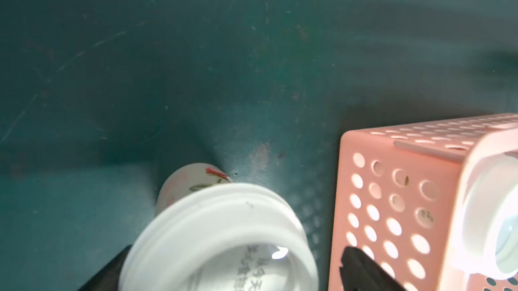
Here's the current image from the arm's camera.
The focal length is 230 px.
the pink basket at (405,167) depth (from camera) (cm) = 12.3
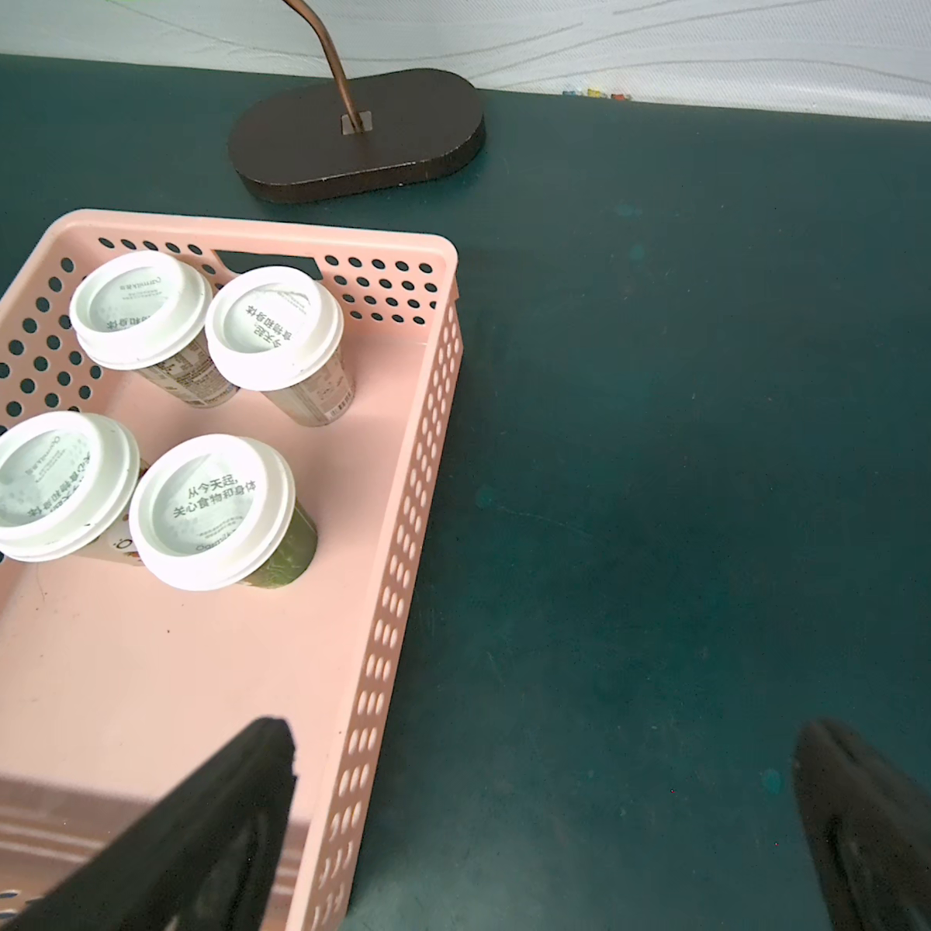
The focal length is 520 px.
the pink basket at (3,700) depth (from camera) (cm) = 28.6
